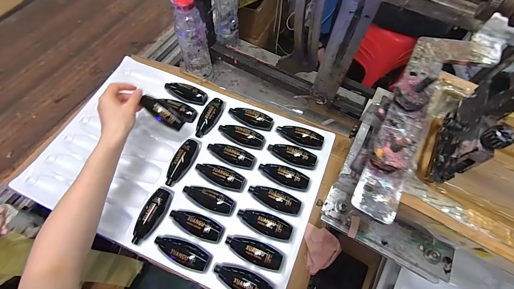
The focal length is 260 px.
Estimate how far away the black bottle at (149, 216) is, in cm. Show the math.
Endpoints: (167, 190), (133, 243)
Actual size ≈ 11.4 cm
Apparent size = √((167 − 133)² + (243 − 190)²) = 63 px
Distance = focal length × actual size ÷ apparent size = 260 × 11.4 ÷ 63 = 47.0 cm
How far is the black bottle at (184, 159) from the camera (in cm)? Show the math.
Endpoints: (195, 140), (166, 185)
Actual size ≈ 10.6 cm
Apparent size = √((195 − 166)² + (185 − 140)²) = 54 px
Distance = focal length × actual size ÷ apparent size = 260 × 10.6 ÷ 54 = 51.0 cm
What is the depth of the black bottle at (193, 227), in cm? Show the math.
Endpoints: (170, 212), (221, 235)
Actual size ≈ 10.1 cm
Apparent size = √((221 − 170)² + (235 − 212)²) = 56 px
Distance = focal length × actual size ÷ apparent size = 260 × 10.1 ÷ 56 = 46.9 cm
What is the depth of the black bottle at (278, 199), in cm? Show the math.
Endpoints: (249, 188), (300, 209)
Actual size ≈ 10.4 cm
Apparent size = √((300 − 249)² + (209 − 188)²) = 55 px
Distance = focal length × actual size ÷ apparent size = 260 × 10.4 ÷ 55 = 49.2 cm
